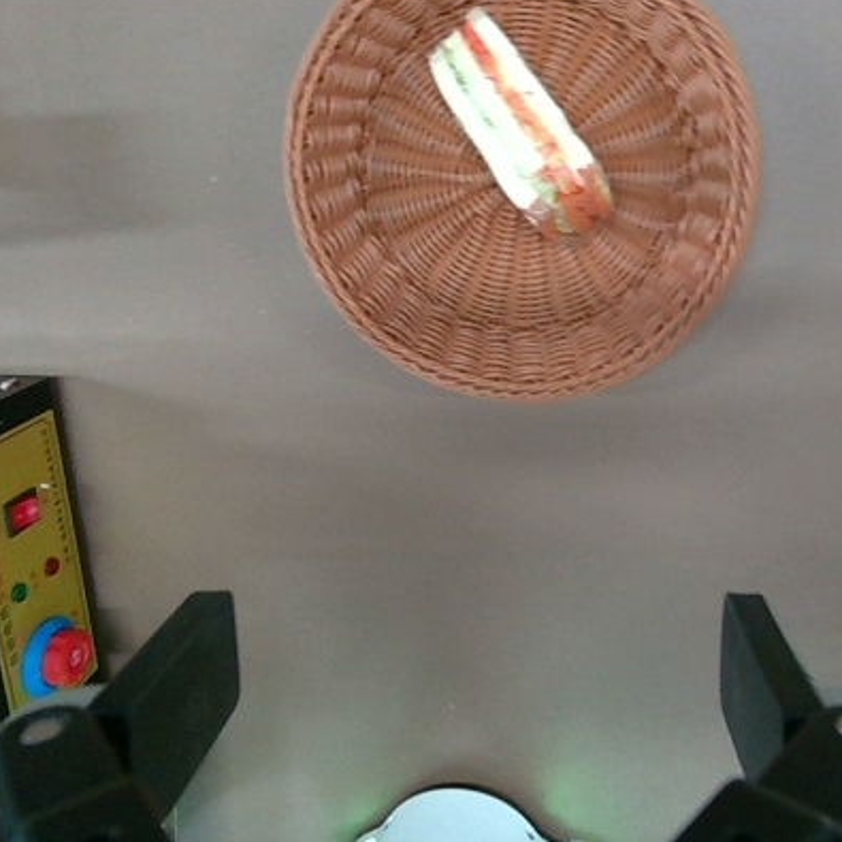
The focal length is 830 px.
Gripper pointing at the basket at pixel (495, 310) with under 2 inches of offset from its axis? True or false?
true

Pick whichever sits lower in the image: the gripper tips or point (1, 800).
point (1, 800)

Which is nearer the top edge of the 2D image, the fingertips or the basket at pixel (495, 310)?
the basket at pixel (495, 310)

